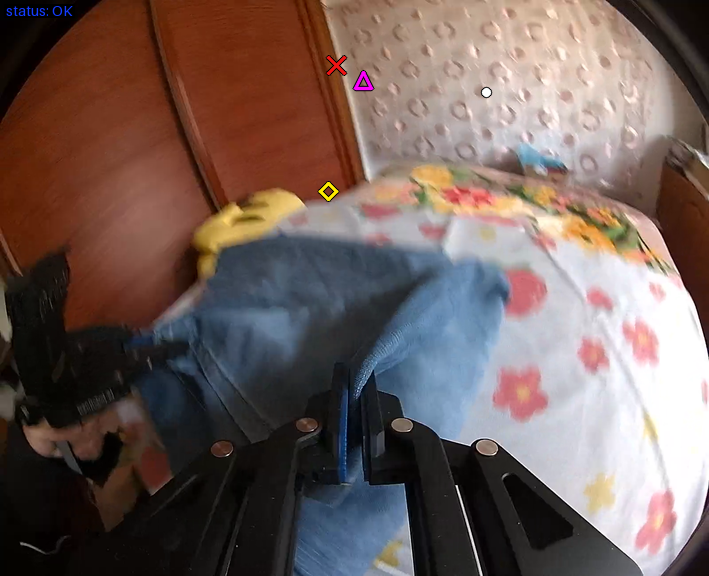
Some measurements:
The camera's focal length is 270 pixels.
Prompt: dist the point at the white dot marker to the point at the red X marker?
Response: Somewhere around 1.1 m.

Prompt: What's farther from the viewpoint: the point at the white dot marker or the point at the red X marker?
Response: The point at the red X marker is deeper.

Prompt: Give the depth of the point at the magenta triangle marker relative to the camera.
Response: 1.7 m.

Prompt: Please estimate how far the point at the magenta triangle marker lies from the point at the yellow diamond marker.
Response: About 1.3 m apart.

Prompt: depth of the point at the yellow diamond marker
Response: Close to 1.2 m.

